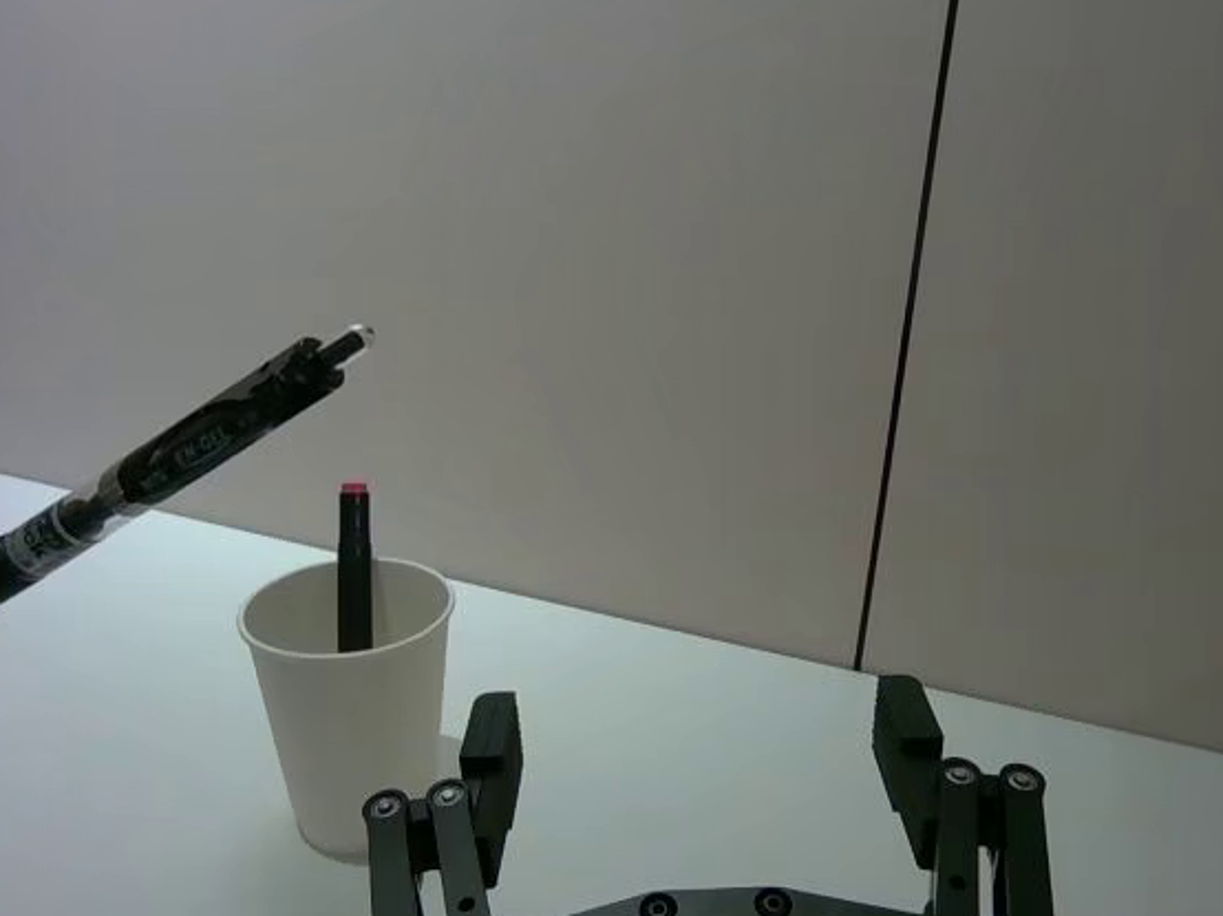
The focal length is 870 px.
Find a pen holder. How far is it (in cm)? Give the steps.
Pixel: (356, 698)
Edge pixels: (271, 731), (443, 681)
Apparent size = √((443 − 271)² + (731 − 681)²) = 179 px
Actual size ≈ 7.3 cm
Depth = focal length × actual size / apparent size = 870 × 7.3 / 179 = 35.5 cm
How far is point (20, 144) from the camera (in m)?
0.64
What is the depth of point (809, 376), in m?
0.50
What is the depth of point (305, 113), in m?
0.56
